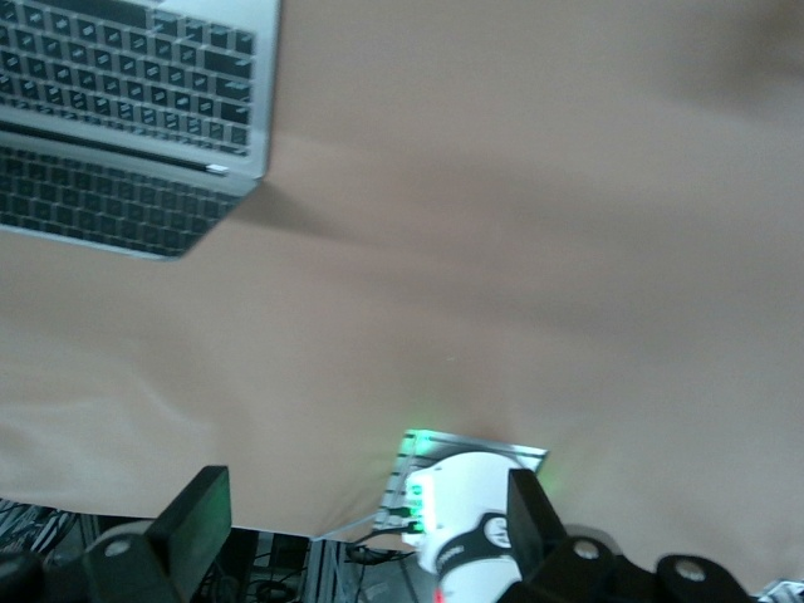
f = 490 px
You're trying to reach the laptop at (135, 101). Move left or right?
left
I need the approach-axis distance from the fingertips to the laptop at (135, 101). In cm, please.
27.2 cm
